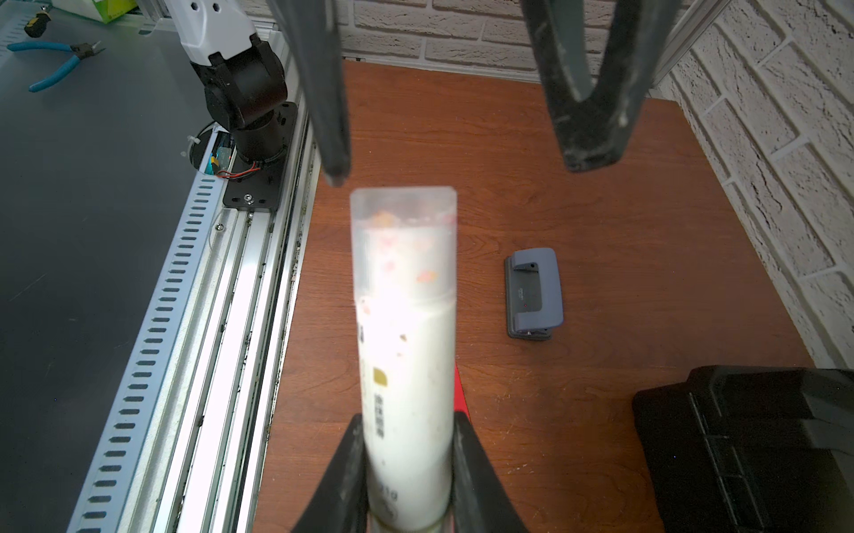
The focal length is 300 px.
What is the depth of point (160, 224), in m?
0.40
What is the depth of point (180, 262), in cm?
37.1
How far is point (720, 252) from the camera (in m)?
0.47
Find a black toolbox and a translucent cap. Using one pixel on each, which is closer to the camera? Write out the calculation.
Black toolbox: pixel (745, 434), depth ≈ 23.6 cm
Translucent cap: pixel (401, 219), depth ≈ 5.9 cm
Depths: 5.9 < 23.6
Closer: translucent cap
